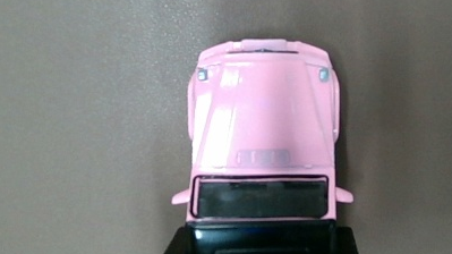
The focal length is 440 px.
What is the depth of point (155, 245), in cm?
17.6
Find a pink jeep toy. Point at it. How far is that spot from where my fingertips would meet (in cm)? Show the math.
Where the fingertips would meet: pixel (263, 249), depth ≈ 16.4 cm
Pink jeep toy: pixel (263, 107), depth ≈ 13.7 cm
Forward = object depth - fingertip depth = 13.7 - 16.4 = -2.7 cm
Right of the fingertips ≈ 0.2 cm
Down from the fingertips ≈ -5.5 cm
Total distance = √(forward² + right² + down²) = √((-2.7)² + 0.2² + (-5.5)²) = 6.1 cm
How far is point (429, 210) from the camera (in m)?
0.176
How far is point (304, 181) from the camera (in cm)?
13.4
